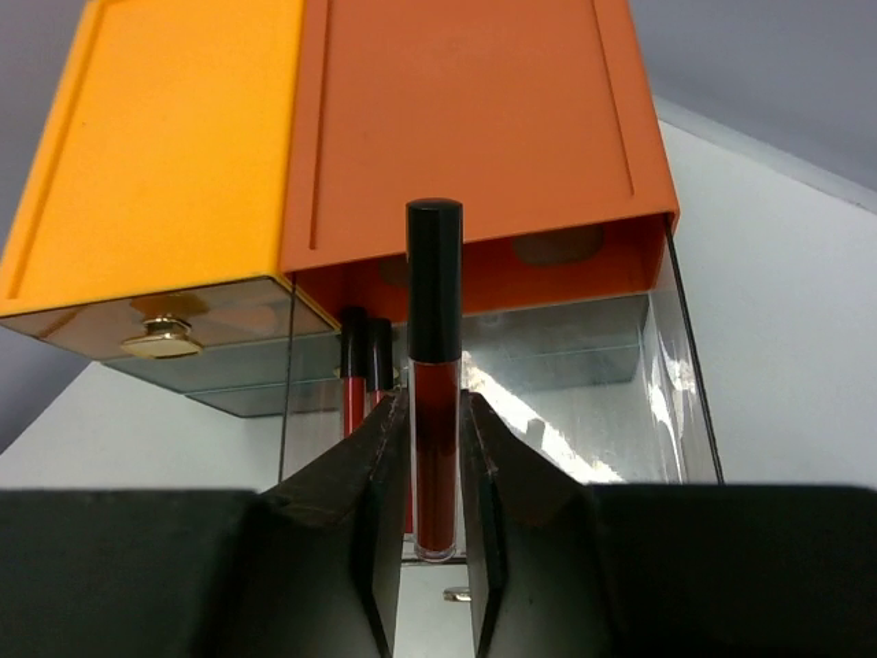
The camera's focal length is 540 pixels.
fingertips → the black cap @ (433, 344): 0.026 m
